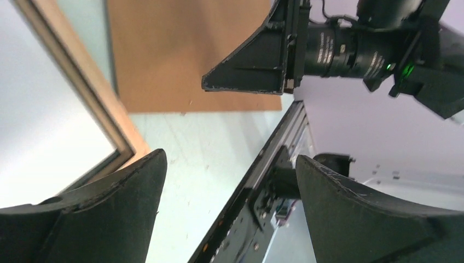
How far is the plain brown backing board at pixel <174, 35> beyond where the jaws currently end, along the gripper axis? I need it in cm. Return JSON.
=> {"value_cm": 20.6}
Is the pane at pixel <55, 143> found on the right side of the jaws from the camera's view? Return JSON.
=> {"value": false}
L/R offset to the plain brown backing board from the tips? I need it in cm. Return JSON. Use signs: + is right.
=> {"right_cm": -7.3}
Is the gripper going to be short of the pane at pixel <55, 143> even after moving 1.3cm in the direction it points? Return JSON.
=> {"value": true}
